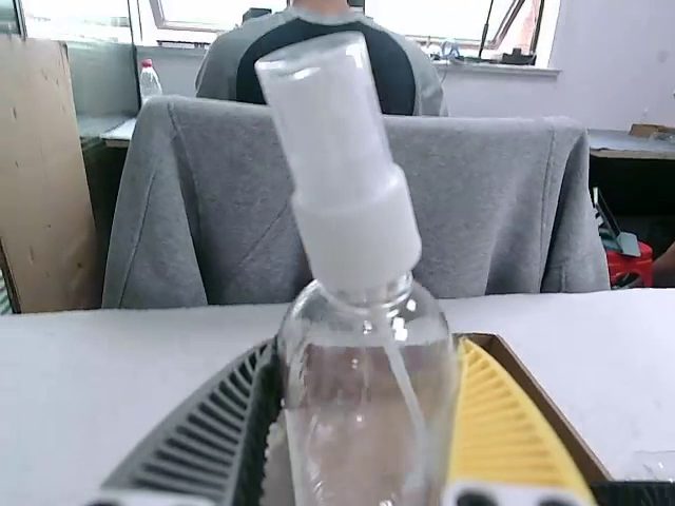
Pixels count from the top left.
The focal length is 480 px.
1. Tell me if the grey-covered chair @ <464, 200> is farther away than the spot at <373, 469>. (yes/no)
yes
